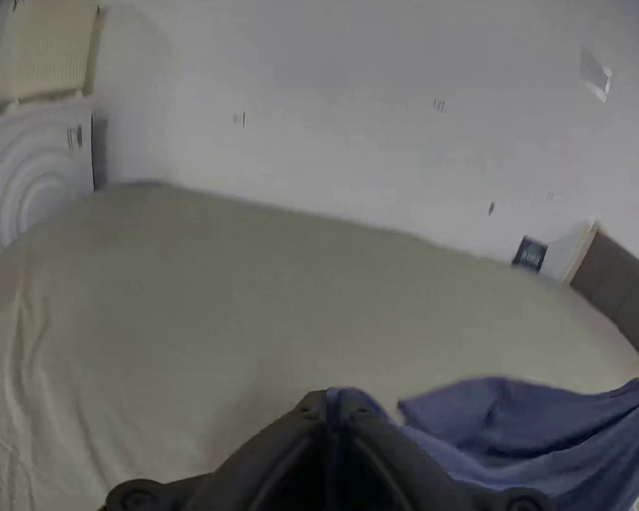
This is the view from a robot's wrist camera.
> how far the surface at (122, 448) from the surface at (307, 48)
104.1 centimeters.
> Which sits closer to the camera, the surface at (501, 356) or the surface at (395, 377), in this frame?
The surface at (395, 377).
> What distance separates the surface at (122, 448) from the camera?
18.9 centimeters.
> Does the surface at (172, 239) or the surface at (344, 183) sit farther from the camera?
The surface at (344, 183).
